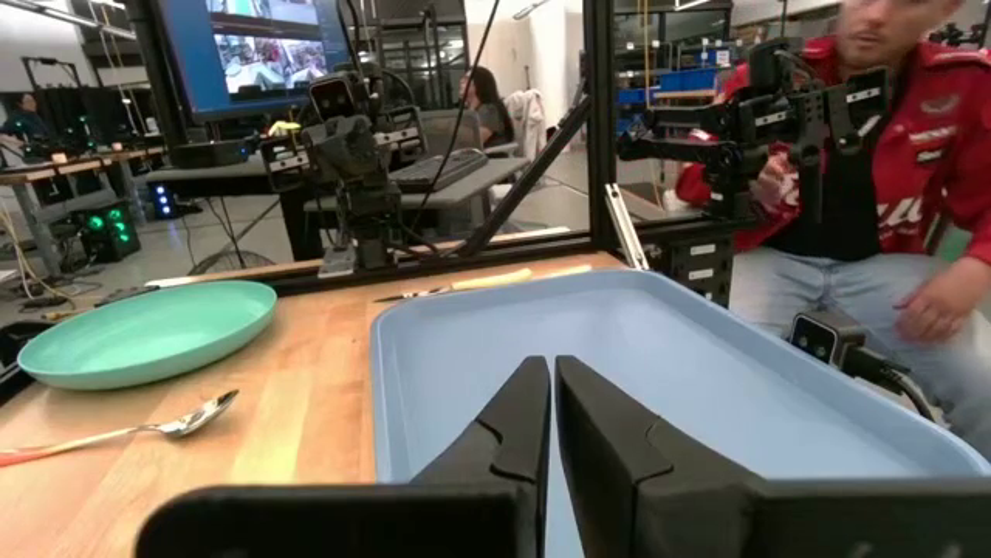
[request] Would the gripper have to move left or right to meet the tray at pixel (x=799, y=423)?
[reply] From what I can see, right.
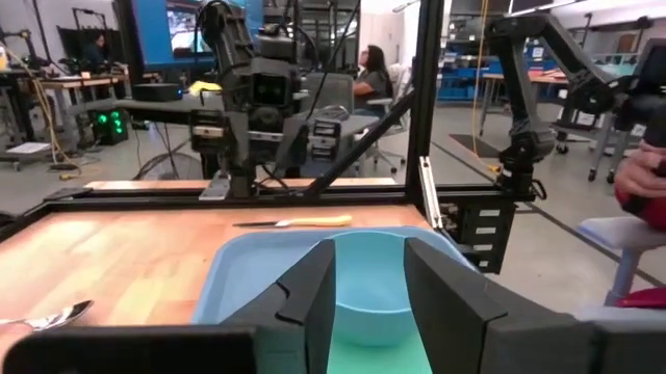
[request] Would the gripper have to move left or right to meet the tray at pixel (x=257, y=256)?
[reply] From what I can see, left.
